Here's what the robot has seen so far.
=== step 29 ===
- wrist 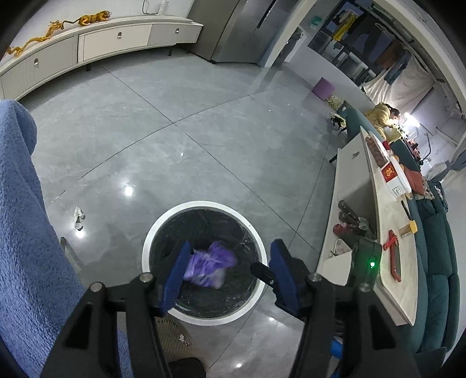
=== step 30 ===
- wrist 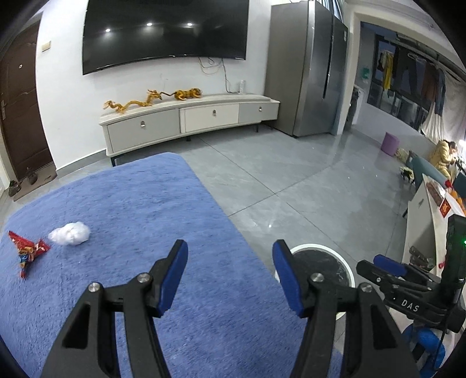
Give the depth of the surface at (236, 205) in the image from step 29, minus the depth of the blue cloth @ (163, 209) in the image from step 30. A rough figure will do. 45 cm.
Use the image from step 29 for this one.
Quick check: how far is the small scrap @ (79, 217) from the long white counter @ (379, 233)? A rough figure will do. 95 cm.
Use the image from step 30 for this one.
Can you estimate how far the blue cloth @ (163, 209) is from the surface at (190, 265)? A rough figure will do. 11 cm.
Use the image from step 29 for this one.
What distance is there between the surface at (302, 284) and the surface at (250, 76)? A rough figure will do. 204 cm.
